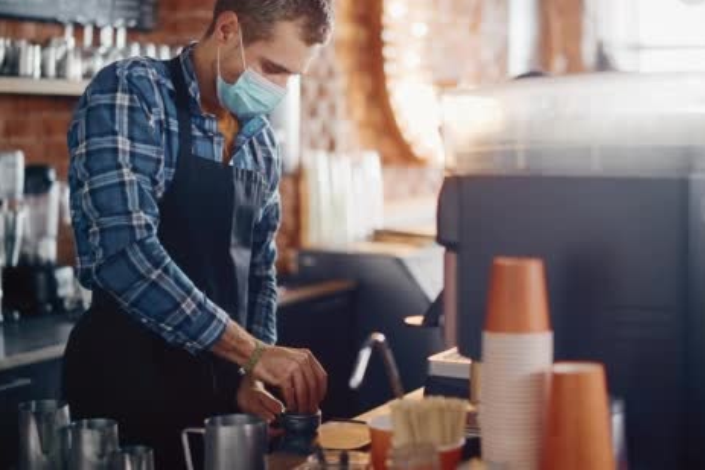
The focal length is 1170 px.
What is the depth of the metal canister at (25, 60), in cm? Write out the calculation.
Edge pixels: (26, 40), (26, 77)
True size ≈ 11.5 cm
Size in pixels = 77 - 40 = 37 px
Depth = focal length * true size / size in pixels = 1170 * 11.5 / 37 = 363.6 cm
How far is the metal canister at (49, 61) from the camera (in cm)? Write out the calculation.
Edge pixels: (50, 44), (49, 78)
True size ≈ 10.6 cm
Size in pixels = sqrt((50 - 49)^2 + (78 - 44)^2) = 34 px
Depth = focal length * true size / size in pixels = 1170 * 10.6 / 34 = 364.8 cm
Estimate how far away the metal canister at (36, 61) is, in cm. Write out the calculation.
Edge pixels: (35, 44), (37, 78)
True size ≈ 10.8 cm
Size in pixels = sqrt((37 - 35)^2 + (78 - 44)^2) = 34 px
Depth = focal length * true size / size in pixels = 1170 * 10.8 / 34 = 371.6 cm
